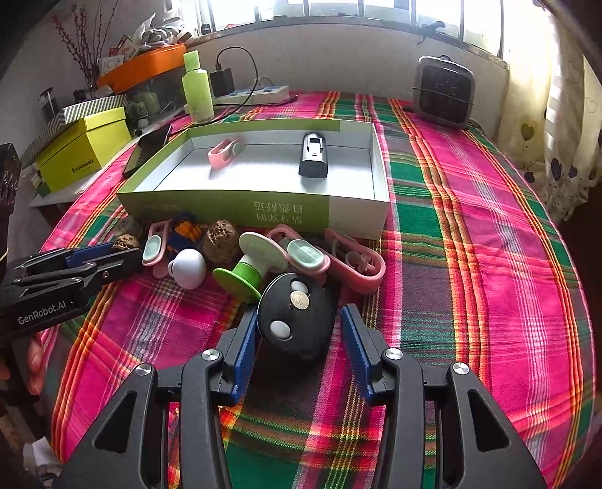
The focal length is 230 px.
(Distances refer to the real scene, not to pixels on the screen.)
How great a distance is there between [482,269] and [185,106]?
0.64 meters

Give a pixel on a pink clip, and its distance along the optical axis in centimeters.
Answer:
(225,151), 23.1 centimeters

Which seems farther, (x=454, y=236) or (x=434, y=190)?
(x=434, y=190)

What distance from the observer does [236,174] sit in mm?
226

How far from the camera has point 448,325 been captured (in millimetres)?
115

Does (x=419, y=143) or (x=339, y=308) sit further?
(x=419, y=143)

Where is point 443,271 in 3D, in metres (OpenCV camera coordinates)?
(0.101, 0.013, 0.139)

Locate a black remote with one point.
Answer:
(297, 316)

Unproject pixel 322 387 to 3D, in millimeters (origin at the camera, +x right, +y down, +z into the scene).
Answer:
(12, 69, 104)

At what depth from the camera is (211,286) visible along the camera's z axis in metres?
0.15

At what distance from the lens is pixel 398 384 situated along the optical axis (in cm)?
6.1

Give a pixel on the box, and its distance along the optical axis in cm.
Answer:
[226,210], 16.5 cm

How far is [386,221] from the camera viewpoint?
17.2 cm

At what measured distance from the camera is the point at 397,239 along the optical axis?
0.16 meters

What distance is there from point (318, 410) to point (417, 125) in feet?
1.35

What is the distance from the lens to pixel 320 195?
0.455ft

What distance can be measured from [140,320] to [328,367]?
129 millimetres

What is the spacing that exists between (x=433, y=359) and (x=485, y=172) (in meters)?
0.27

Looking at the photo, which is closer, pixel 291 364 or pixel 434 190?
pixel 291 364

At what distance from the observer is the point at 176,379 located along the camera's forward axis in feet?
0.22
